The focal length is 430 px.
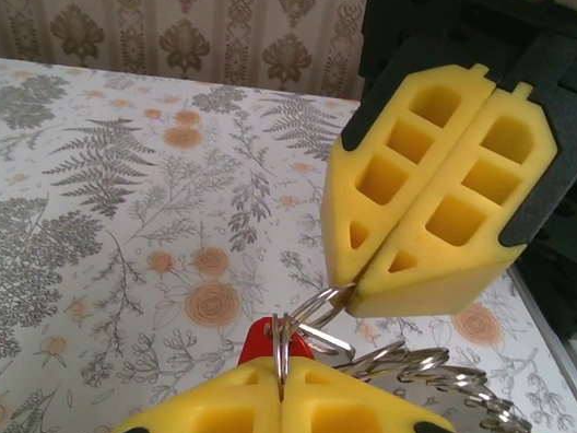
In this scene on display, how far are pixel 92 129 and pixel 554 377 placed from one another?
466mm

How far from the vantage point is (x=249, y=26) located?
22.11 inches

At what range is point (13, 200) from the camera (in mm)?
347

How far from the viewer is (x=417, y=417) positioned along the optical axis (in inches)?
2.56

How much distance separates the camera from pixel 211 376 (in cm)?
26.6

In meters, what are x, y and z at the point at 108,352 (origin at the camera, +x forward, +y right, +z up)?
(0.265, -0.115, -0.087)

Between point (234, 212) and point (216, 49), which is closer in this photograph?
point (234, 212)

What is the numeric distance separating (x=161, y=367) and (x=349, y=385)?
8.64 inches

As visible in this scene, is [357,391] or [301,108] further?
[301,108]

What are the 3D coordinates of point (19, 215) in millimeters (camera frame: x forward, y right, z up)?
(336, -219, 0)

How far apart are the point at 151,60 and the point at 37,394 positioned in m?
0.475

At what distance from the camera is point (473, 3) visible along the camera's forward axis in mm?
116

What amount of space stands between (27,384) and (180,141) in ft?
0.902

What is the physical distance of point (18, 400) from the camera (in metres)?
0.235

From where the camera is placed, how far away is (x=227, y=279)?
32.5 cm

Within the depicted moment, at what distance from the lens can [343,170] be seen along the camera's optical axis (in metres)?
0.105

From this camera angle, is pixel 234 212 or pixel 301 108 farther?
pixel 301 108
